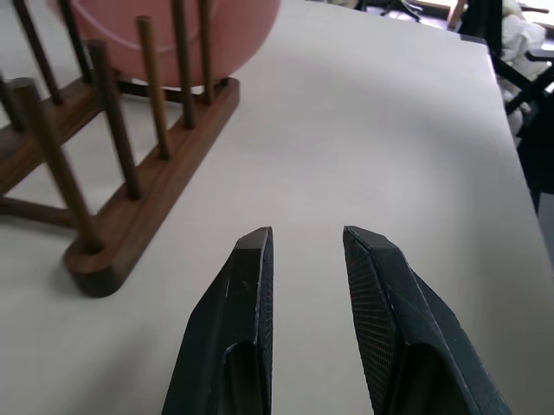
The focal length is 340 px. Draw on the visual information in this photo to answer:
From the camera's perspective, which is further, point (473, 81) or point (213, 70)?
point (473, 81)

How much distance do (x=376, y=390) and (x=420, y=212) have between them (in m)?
0.174

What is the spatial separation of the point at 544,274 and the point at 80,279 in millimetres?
250

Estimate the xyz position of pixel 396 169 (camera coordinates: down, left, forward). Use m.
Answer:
(-0.029, -0.089, 0.254)

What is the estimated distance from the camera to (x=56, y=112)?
245mm

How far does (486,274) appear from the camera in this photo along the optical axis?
194mm

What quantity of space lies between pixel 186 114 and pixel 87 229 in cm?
11.4

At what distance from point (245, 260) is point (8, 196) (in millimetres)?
198

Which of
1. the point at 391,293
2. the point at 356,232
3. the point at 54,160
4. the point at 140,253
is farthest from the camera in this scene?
the point at 140,253

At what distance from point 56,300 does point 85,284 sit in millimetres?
19

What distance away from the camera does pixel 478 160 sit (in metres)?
0.278

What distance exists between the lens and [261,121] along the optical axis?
0.289 meters

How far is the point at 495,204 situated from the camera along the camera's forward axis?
0.787 feet

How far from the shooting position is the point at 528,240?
0.217 m

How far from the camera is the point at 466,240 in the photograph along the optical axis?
0.211 metres

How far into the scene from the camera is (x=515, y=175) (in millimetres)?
268

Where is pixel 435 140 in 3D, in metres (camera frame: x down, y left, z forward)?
(-0.059, -0.137, 0.292)

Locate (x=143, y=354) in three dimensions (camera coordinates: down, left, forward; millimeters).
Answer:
(62, 57, 145)

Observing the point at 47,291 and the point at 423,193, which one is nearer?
the point at 47,291

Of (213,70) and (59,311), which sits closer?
(59,311)

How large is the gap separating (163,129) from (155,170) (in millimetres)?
25

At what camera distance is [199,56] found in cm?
25.3

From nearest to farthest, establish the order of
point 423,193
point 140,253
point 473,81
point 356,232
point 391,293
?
1. point 391,293
2. point 356,232
3. point 140,253
4. point 423,193
5. point 473,81
